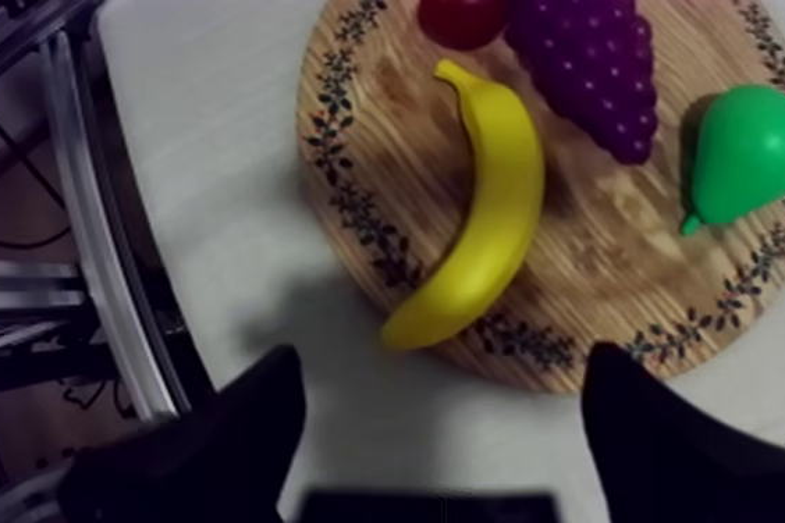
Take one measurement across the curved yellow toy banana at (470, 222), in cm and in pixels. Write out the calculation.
Real span ≈ 12.1 cm
Endpoints: (447, 338), (499, 86)
Apparent span = √((499 - 447)² + (338 - 86)²) = 257 px
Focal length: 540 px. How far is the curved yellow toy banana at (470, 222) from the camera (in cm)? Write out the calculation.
Depth = focal length · real span / apparent span = 540 · 12.1 / 257 = 25.4 cm
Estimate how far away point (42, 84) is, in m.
0.269
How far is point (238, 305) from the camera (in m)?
0.263
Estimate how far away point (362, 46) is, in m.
0.267
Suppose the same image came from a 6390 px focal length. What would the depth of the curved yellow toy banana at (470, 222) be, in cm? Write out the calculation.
Depth = focal length · real span / apparent span = 6390 · 12.1 / 257 = 300.9 cm
